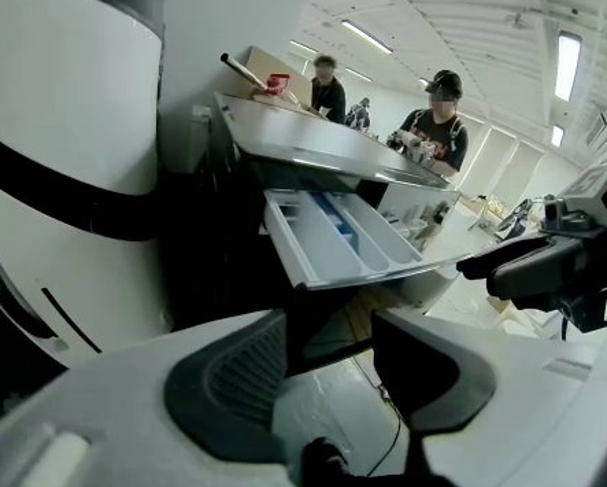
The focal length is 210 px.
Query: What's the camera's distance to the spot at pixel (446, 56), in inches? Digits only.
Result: 87.7
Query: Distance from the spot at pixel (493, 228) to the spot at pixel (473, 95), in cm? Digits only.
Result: 333.8
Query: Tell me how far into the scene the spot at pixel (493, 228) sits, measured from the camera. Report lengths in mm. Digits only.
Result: 3828
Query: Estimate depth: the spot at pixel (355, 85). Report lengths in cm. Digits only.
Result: 534.9
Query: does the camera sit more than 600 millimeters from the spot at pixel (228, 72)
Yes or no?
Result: Yes.
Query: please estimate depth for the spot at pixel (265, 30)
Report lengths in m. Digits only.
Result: 0.984
